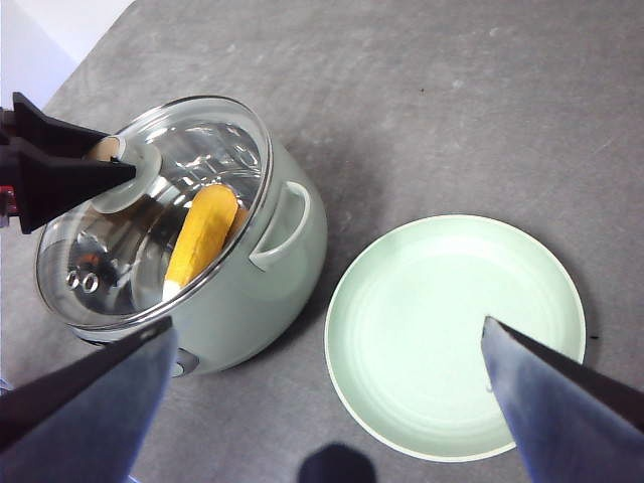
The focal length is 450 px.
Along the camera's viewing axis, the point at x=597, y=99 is 439 mm out.
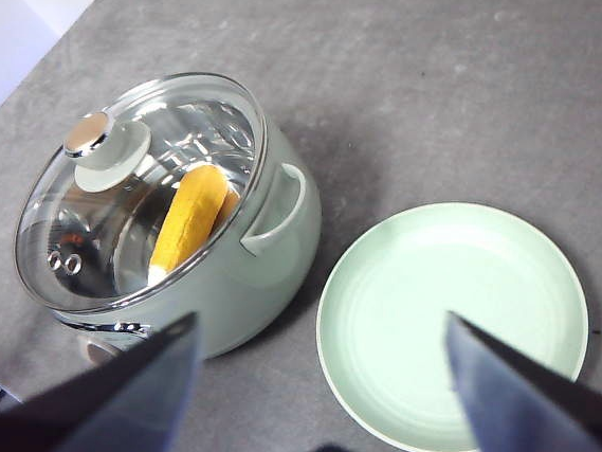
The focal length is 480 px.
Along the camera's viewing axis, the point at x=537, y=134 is 436 mm out.
